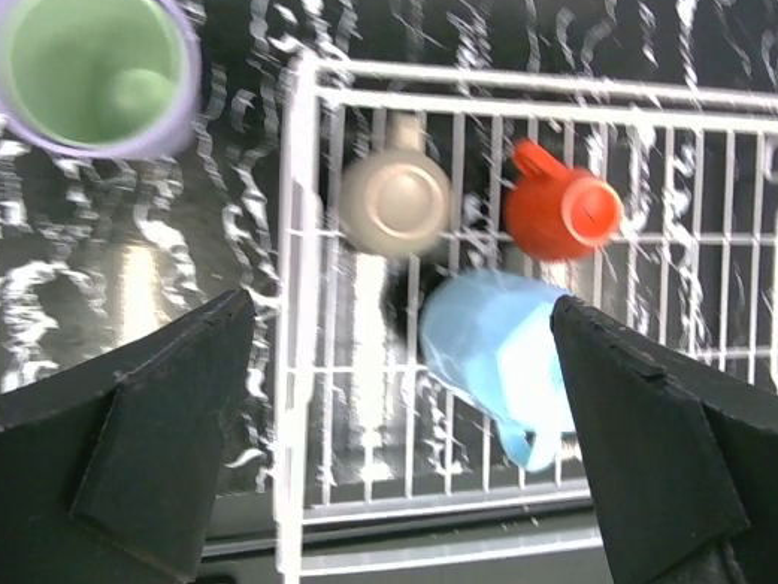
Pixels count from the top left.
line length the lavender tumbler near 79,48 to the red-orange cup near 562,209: 10.8 inches
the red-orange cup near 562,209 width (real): 2.6 inches
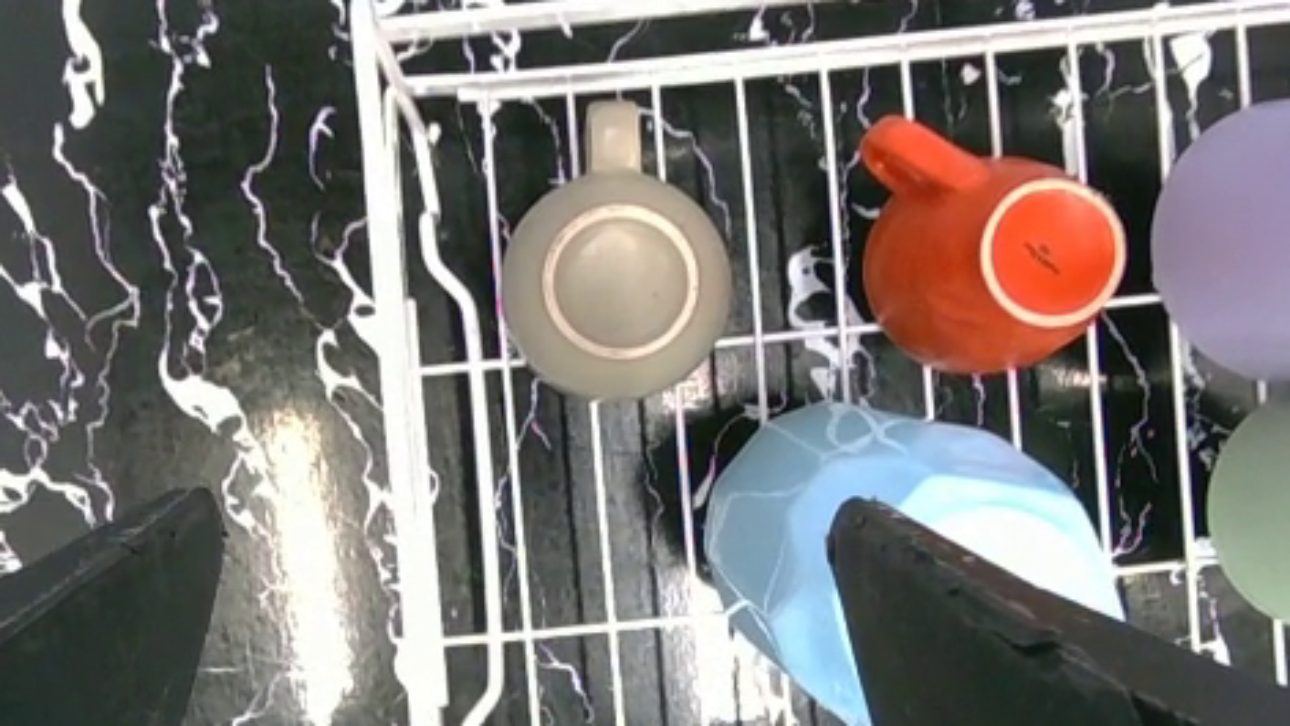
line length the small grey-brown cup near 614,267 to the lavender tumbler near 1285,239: 7.0 inches
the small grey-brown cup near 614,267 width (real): 2.3 inches
